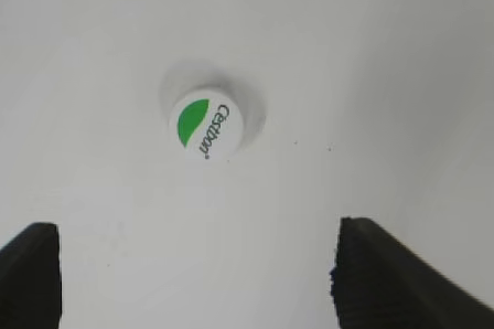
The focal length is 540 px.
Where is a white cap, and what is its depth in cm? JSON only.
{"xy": [206, 124], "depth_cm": 20.8}
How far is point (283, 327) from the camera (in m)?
0.236
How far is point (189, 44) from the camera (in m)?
0.214
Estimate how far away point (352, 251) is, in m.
0.108
